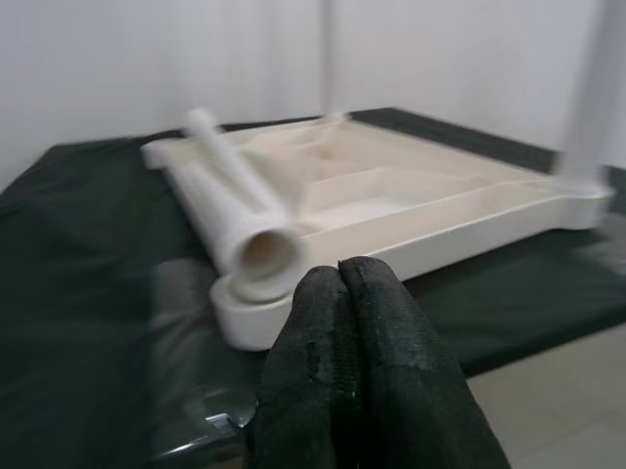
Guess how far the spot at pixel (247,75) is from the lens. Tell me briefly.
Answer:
It's 878 millimetres away.
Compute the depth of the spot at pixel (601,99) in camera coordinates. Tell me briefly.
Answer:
Roughly 344 millimetres.
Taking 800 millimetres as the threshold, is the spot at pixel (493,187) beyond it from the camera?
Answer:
No.
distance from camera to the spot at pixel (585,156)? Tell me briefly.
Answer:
The spot at pixel (585,156) sits about 357 millimetres away.
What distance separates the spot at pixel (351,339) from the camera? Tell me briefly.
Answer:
Close to 67 millimetres.
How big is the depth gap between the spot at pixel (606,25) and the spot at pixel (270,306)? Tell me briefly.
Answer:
Around 101 millimetres, I think.
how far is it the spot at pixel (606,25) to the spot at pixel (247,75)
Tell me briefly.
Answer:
They're about 695 millimetres apart.
